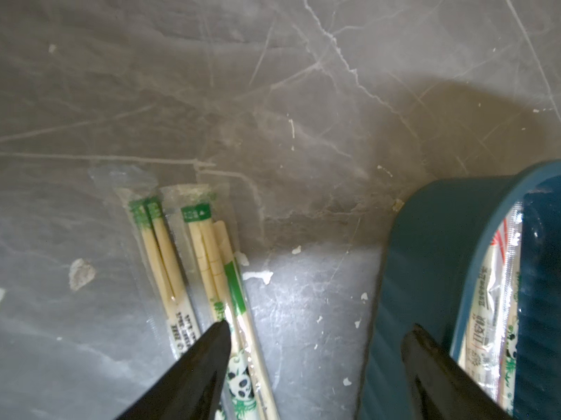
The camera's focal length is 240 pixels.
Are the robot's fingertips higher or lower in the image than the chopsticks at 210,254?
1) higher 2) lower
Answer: 2
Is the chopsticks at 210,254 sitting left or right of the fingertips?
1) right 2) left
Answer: 2
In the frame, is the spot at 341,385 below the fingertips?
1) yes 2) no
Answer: 1
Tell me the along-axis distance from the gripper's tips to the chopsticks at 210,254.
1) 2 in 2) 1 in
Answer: 2
